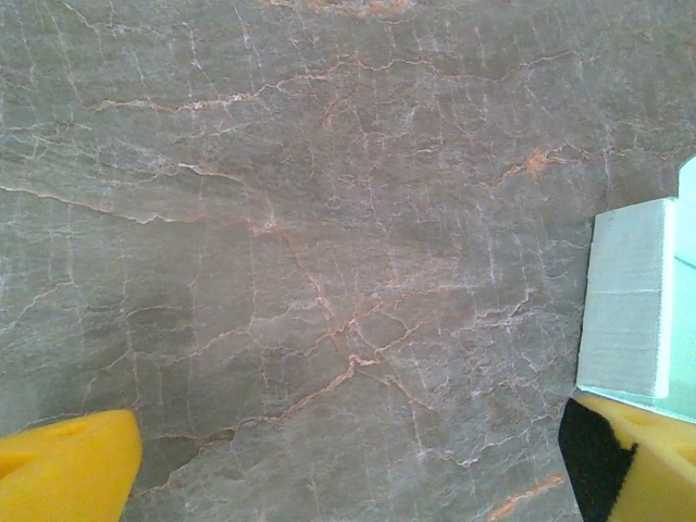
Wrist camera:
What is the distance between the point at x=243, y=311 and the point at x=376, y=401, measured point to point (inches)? 2.7 in
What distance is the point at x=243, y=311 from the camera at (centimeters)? 16.4 cm
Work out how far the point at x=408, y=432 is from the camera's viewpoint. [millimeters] 187 mm
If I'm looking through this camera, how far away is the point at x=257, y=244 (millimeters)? 169 mm
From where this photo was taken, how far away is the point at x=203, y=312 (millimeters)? 158 mm
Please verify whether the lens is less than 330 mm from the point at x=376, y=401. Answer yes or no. yes
